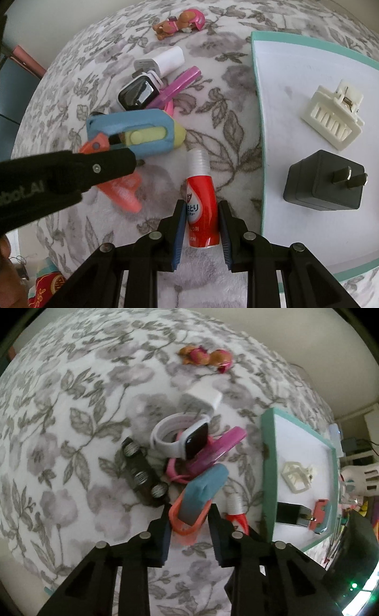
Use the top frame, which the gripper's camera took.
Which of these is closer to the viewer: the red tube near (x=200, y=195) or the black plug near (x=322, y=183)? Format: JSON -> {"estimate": "black plug"}
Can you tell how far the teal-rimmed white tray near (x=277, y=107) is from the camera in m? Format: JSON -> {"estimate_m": 0.129}
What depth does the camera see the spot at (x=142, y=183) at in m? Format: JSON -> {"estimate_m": 0.150}
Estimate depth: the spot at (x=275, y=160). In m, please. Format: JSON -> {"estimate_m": 0.118}
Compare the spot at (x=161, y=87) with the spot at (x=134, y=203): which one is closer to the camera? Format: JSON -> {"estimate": "spot at (x=134, y=203)"}
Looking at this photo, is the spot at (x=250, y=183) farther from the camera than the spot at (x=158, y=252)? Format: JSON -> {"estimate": true}
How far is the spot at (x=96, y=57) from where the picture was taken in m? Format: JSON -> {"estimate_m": 0.268}
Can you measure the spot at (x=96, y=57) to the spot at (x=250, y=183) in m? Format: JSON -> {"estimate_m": 0.372}
